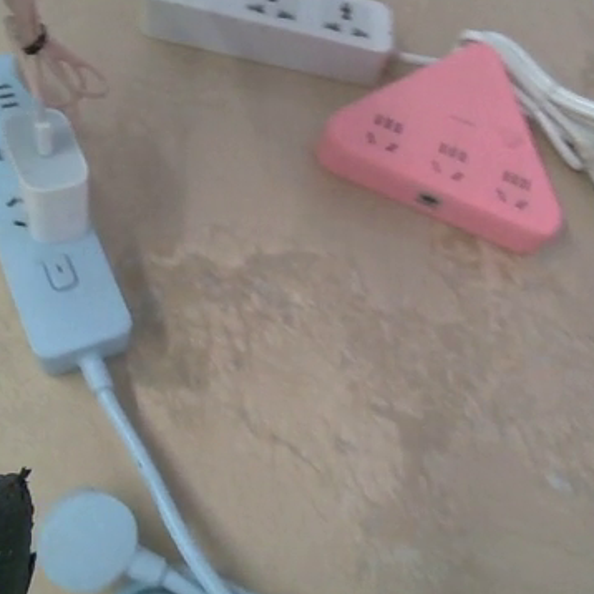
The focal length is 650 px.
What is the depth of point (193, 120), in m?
0.388
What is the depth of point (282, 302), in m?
0.347
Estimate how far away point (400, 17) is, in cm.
48.5
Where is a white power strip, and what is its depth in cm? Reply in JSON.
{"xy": [208, 4], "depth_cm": 39.3}
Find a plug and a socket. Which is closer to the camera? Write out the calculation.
Plug: at (42, 148), depth ≈ 26.7 cm
Socket: at (437, 140), depth ≈ 38.5 cm
Comparison: 26.7 < 38.5
Answer: plug
